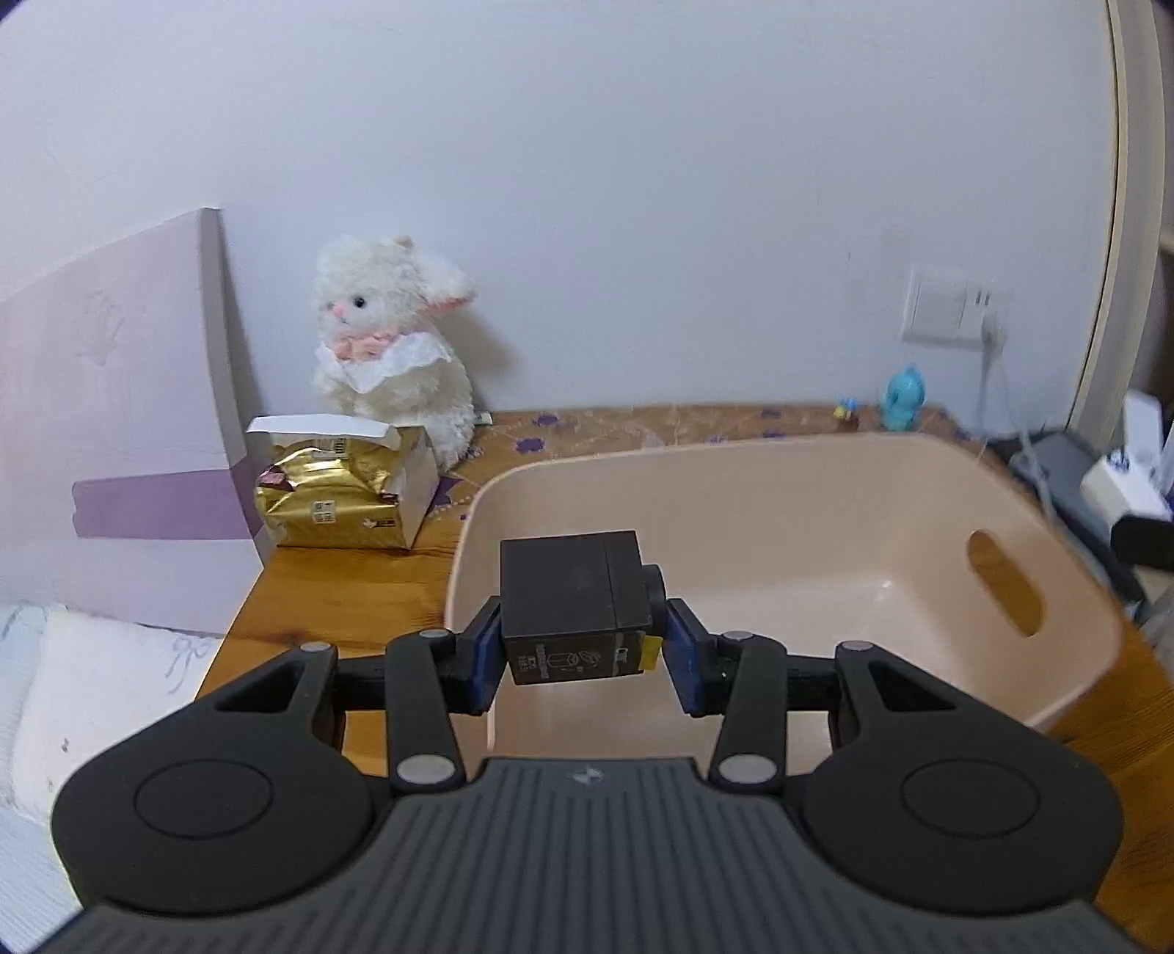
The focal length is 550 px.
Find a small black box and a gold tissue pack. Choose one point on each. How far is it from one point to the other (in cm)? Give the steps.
Small black box: at (577, 614), depth ~ 13.1 cm
Gold tissue pack: at (352, 485), depth ~ 39.9 cm
Gap in the image plane ~ 18.3 cm
Depth gap = 39.9 - 13.1 = 26.8 cm
Straight-line distance = sqrt(gap in the image plane**2 + depth gap**2) = sqrt(18.3**2 + 26.8**2) = 32.5 cm
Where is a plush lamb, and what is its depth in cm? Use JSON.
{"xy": [385, 362], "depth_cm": 43.6}
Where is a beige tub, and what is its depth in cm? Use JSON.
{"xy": [813, 544], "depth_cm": 33.6}
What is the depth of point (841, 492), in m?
0.32
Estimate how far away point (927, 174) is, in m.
0.46
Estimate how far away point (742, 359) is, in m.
0.58
